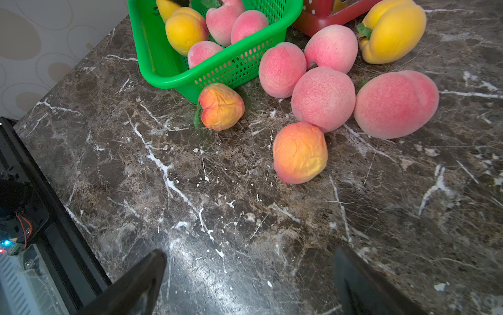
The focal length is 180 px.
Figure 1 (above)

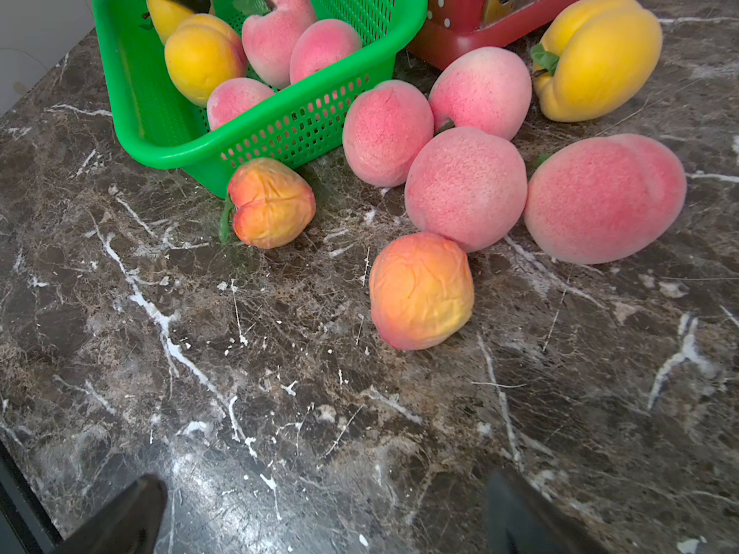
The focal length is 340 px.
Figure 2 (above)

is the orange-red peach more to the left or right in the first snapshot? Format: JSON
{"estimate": "right"}
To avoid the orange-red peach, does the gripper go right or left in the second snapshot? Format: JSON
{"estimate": "left"}
